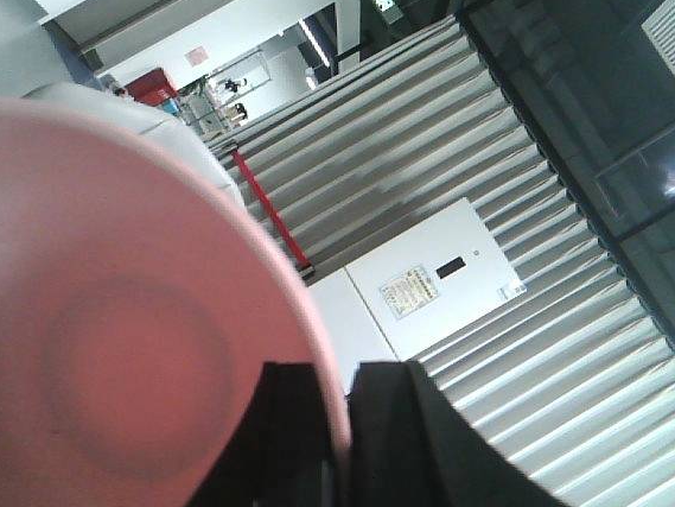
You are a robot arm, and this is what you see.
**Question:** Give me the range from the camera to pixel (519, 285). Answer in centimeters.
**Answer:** 281.1 cm

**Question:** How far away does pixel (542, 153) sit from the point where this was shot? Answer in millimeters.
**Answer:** 3558 mm

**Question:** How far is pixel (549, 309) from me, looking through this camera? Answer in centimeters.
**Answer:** 336.1 cm

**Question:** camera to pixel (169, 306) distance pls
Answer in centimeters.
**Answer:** 15.4 cm

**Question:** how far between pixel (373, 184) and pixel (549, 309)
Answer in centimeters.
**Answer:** 127.2 cm

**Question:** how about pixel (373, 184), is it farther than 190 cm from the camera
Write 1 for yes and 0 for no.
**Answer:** 1

